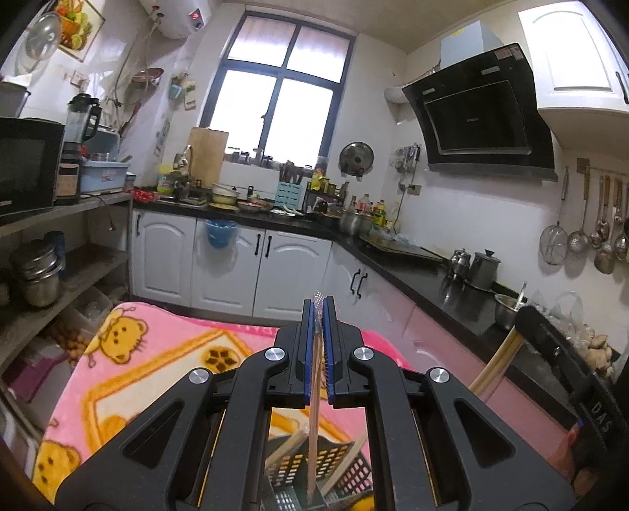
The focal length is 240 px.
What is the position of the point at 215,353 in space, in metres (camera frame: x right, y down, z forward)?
(-0.221, 0.233, 0.479)

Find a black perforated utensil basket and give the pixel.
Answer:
[350,474]

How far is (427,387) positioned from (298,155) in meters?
2.047

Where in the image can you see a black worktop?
[433, 283]

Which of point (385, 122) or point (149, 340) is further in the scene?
point (385, 122)

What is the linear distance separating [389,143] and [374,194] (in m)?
0.500

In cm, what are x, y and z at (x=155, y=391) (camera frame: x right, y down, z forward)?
(-29.0, 25.8, 31.6)

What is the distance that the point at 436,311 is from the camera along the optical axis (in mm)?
594

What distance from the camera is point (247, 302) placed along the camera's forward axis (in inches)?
57.98

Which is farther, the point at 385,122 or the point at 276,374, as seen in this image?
the point at 385,122

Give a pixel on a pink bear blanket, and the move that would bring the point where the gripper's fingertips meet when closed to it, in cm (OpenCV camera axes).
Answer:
[157, 354], offset (-33.6, 18.9, 27.7)

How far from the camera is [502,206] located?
910 mm

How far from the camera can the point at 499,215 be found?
3.035 feet

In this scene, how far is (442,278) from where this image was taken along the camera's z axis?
3.033ft

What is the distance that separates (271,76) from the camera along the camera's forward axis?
169.6 centimetres

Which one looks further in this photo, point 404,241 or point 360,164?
point 360,164

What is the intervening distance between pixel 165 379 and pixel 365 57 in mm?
2624

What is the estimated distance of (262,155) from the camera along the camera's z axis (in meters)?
1.825

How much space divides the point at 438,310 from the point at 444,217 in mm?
924

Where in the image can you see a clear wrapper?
(315, 432)

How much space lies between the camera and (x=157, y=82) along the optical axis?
1.083 m
